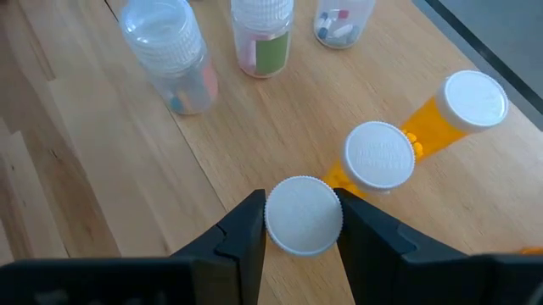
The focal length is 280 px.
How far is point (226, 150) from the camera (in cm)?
16.1
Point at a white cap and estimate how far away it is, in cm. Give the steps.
Position in the image: (302, 210)
Edges: (303, 176), (303, 255)
Size in the image = 255 - 176 = 79 px
True size: about 2.5 cm
Distance = focal length * true size / size in the image = 280 * 2.5 / 79 = 8.9 cm
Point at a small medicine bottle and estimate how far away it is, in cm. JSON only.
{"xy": [263, 17], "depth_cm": 13.7}
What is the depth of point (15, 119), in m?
0.31
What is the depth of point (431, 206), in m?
0.15
